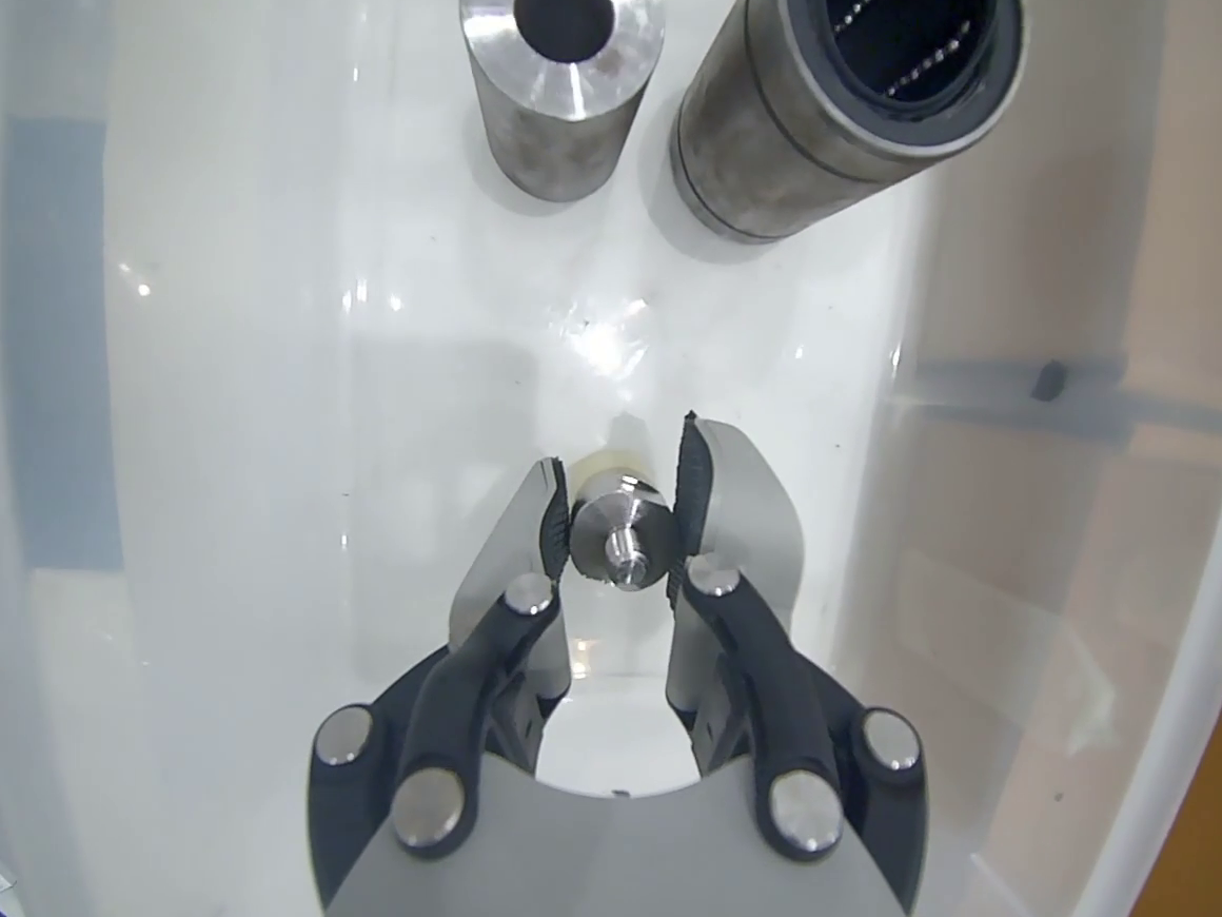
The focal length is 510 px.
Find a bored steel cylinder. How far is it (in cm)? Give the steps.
Position in the image: (559, 61)
Endpoints: (471, 63), (654, 63)
Apparent size = 654 - 471 = 183 px
True size ≈ 3.4 cm
Depth = focal length * true size / apparent size = 510 * 3.4 / 183 = 9.5 cm
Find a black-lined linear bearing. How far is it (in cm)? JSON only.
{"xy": [827, 95], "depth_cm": 7.9}
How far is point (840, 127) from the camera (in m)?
0.081
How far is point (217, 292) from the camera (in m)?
0.130
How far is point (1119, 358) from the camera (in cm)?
10.2
